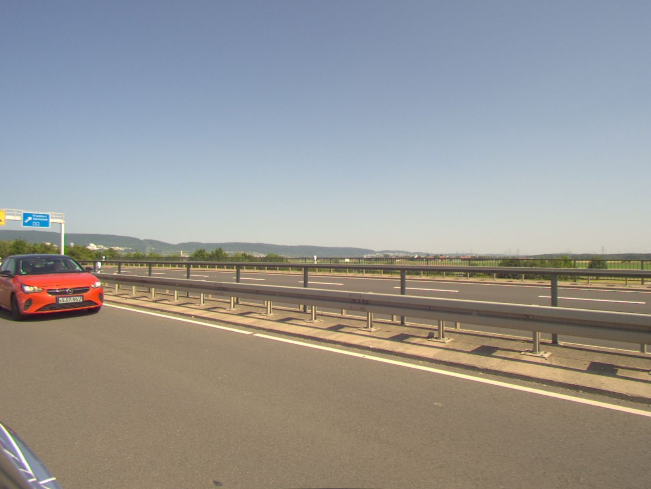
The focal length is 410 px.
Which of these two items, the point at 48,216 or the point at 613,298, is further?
the point at 48,216

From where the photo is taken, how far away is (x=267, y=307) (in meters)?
12.6

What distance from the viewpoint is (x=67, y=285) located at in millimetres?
11276

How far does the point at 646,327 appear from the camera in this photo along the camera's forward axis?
4.15 meters

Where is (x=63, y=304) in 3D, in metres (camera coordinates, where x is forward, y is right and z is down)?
(11.47, -7.26, 1.62)

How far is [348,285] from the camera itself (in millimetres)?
20316

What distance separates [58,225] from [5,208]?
23.0 ft

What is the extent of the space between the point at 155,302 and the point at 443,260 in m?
15.8

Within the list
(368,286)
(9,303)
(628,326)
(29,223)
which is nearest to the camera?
(628,326)

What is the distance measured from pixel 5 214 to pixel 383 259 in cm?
6179

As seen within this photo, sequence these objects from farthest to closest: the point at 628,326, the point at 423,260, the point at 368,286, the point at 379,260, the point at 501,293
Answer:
1. the point at 379,260
2. the point at 423,260
3. the point at 368,286
4. the point at 501,293
5. the point at 628,326

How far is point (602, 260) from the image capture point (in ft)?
56.9

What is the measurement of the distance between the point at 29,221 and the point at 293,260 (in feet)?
169

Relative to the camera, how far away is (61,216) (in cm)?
6395

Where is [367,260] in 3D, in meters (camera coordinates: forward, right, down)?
(26.03, 2.74, 1.01)

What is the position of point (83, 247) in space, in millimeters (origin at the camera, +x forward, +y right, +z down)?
(76218, -44537, 548)

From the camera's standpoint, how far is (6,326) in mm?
8609

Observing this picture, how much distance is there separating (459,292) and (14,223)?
218 ft

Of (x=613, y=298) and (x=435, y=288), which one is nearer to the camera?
(x=613, y=298)

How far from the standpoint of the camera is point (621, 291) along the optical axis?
15.2 m

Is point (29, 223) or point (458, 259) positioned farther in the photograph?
point (29, 223)

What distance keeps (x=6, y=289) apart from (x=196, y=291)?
4802mm

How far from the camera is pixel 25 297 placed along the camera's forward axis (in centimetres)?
1037
